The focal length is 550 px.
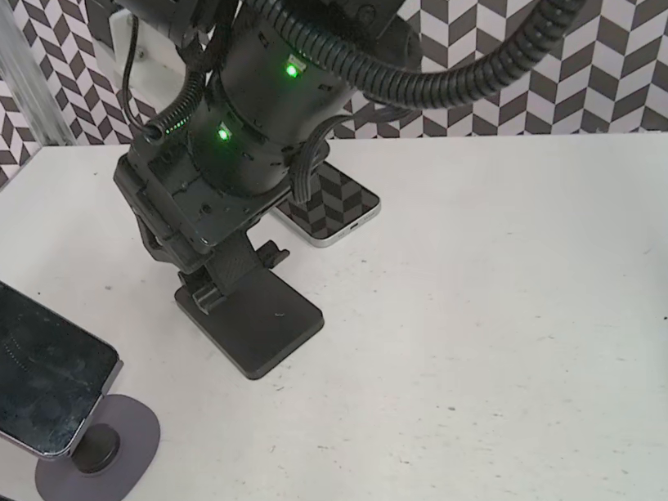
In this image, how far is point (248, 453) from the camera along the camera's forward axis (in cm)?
32.7

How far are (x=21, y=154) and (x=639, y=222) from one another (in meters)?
0.67

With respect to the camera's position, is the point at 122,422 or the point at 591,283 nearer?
the point at 122,422

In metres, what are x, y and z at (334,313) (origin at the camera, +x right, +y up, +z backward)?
(0.000, -0.044, -0.400)

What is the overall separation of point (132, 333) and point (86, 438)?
0.09m

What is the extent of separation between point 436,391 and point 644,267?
0.17 m

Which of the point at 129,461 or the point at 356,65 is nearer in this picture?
the point at 356,65

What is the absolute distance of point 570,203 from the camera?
17.69 inches

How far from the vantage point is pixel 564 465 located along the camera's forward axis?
0.30 m

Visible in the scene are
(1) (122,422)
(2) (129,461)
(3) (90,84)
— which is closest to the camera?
(2) (129,461)

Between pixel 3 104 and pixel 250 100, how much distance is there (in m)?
0.58

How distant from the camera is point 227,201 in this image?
28.6cm

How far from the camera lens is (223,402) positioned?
35.6cm

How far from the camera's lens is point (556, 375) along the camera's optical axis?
344mm

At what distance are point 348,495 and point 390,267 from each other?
172 millimetres

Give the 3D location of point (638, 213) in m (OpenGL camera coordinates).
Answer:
(0.213, 0.023, -0.432)

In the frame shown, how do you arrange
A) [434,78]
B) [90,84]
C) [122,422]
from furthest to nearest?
[90,84], [122,422], [434,78]

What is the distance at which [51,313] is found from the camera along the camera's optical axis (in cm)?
30.7

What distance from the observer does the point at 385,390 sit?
34.8 centimetres

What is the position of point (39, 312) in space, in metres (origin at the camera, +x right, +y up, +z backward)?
(-0.174, -0.036, -0.303)

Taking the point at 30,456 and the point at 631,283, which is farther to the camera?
the point at 631,283

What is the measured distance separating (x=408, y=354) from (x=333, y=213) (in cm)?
14.3

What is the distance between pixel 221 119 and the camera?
250 millimetres
